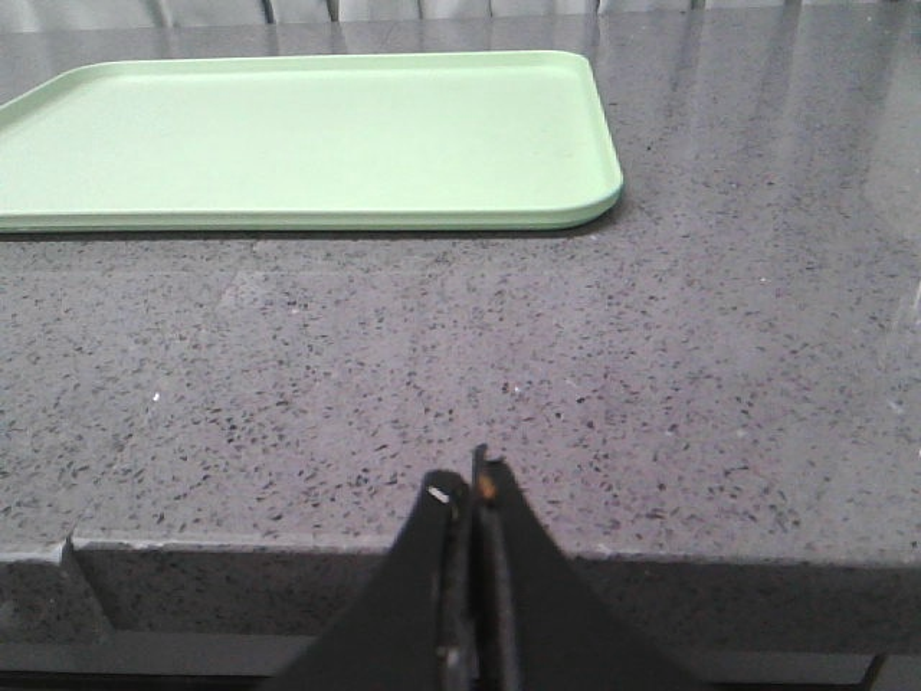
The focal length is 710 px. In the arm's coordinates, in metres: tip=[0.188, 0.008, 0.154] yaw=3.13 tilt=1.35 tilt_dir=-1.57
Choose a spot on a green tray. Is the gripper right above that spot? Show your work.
Green tray: at (304, 137)
Spot straight below the gripper: below the picture
Offset right in the picture ≈ -0.095 m
Offset up in the picture ≈ 0.323 m
Picture right, in the arm's axes = (cos(yaw), sin(yaw)) = (cos(3.13), sin(3.13)) = (-1.000, 0.012)
Picture up, in the arm's axes = (-sin(yaw), cos(yaw)) = (-0.012, -1.000)
Move = offset right × picture right + offset up × picture up = -0.095 × (-1.000, 0.012) + 0.323 × (-0.012, -1.000) = (0.091, -0.324) m
New position = tip + move = (0.188, 0.008) + (0.091, -0.324) = (0.279, -0.316) m
Length of the move = √(0.091² + (-0.324)²) = 0.337 m
Lined up (within 0.02 m)? 0.337 ≥ 0.02, so no
